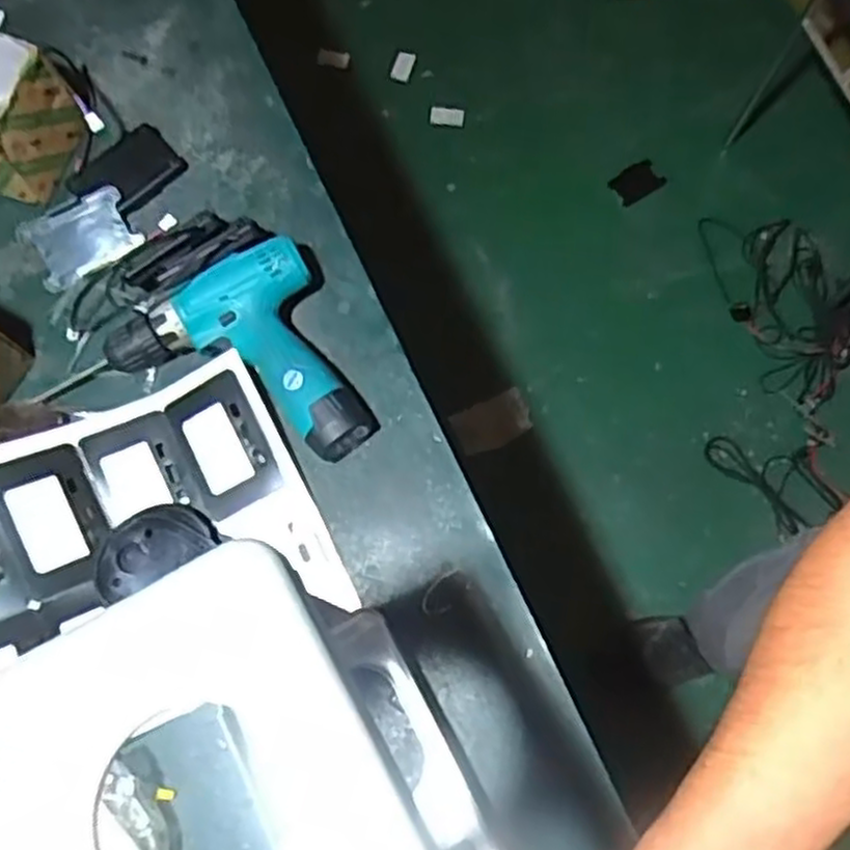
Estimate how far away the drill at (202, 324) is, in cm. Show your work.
Endpoints: (105, 335), (377, 429)
Physical size ≈ 23.8 cm
Size in the image = √((377 - 105)² + (429 - 335)²) = 288 px
Focal length ≈ 800 px
Depth = focal length · physical size / size in the image = 800 · 23.8 / 288 = 66.1 cm
